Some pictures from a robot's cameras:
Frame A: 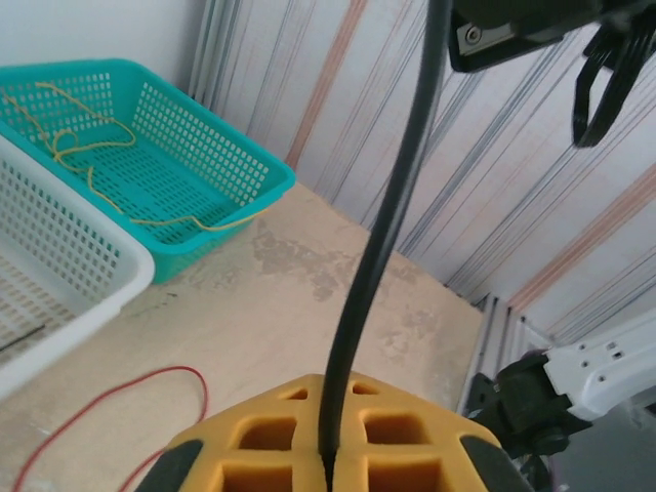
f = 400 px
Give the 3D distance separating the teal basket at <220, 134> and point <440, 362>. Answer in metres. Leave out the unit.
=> 0.470
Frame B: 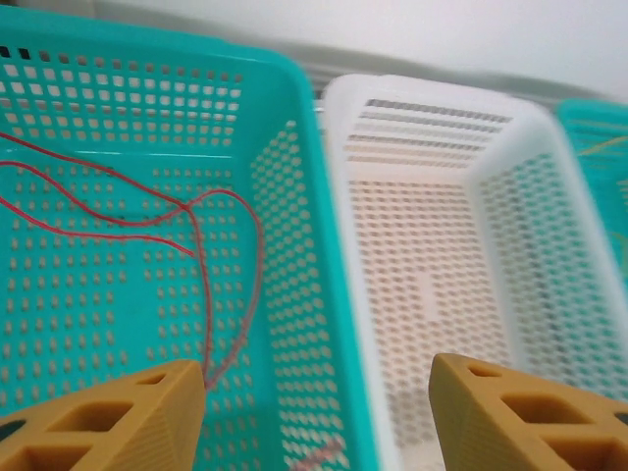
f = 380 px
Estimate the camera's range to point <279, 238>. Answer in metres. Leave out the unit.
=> 0.309
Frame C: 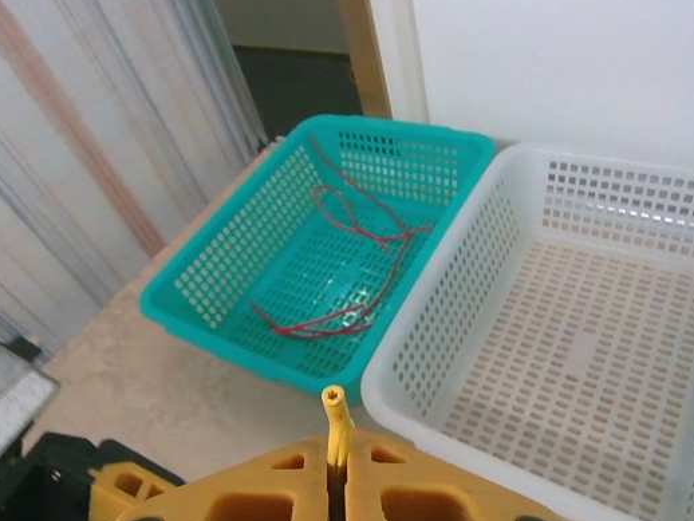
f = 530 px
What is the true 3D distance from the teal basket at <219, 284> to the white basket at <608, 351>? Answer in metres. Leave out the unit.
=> 0.410
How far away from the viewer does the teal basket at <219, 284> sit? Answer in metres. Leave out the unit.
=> 0.606
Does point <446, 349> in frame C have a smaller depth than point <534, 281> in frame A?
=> yes
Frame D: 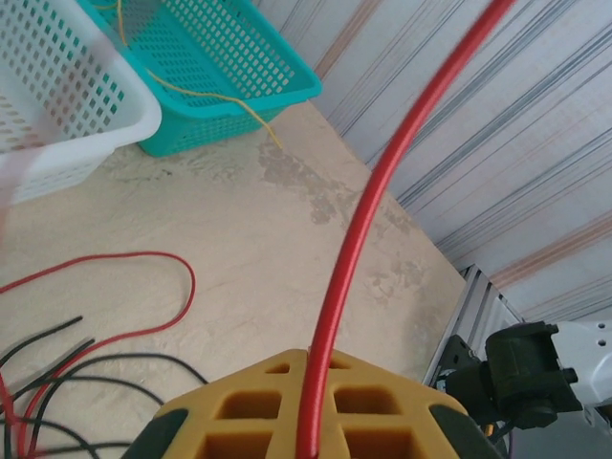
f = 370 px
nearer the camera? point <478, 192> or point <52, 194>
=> point <52, 194>
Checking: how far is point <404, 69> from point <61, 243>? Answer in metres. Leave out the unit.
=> 0.587
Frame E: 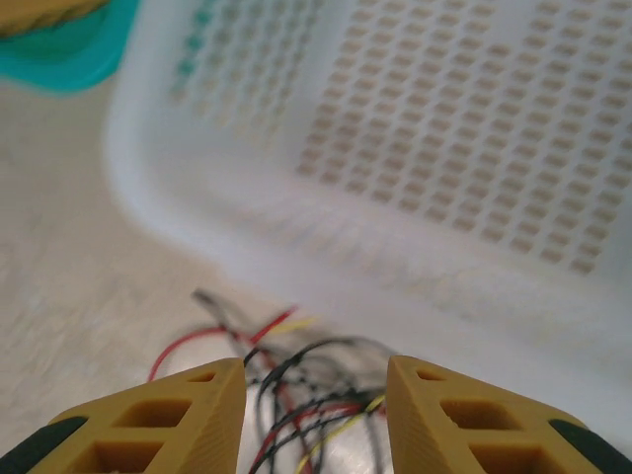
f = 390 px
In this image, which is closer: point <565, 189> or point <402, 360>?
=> point <402, 360>
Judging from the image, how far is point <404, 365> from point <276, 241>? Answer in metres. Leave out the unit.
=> 0.163
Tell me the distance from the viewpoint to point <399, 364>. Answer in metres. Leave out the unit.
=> 0.085
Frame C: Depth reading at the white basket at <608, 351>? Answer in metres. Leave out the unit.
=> 0.486
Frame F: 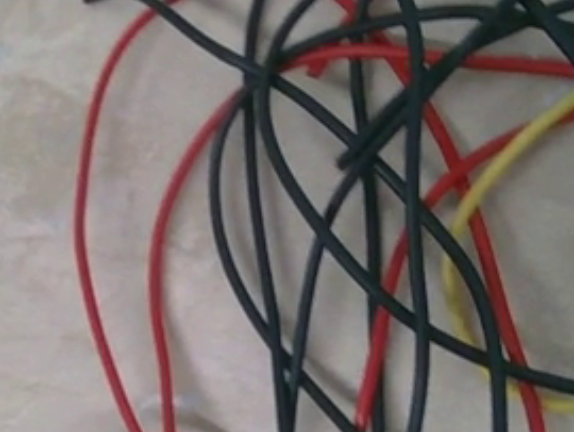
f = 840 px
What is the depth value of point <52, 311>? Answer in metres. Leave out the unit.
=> 0.244
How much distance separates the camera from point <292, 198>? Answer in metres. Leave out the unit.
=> 0.204
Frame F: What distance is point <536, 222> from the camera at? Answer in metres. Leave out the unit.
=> 0.195
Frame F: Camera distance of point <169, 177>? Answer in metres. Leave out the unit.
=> 0.235
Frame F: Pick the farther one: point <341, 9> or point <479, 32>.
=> point <341, 9>
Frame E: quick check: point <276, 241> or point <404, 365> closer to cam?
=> point <404, 365>
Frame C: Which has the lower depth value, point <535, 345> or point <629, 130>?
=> point <535, 345>
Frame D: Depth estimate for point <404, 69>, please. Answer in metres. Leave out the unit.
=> 0.648
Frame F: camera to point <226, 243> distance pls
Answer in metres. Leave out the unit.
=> 0.221
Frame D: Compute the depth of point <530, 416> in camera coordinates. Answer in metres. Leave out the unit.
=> 0.349
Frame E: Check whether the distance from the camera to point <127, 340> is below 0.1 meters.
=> no
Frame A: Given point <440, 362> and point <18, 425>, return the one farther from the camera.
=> point <440, 362>
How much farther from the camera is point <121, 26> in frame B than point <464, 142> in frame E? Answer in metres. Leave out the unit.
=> 0.039
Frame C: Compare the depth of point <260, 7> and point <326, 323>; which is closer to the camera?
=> point <326, 323>
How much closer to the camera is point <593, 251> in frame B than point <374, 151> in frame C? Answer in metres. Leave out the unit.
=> 0.328
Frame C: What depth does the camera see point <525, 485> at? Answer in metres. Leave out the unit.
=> 0.332
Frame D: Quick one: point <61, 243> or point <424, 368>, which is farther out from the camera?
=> point <424, 368>
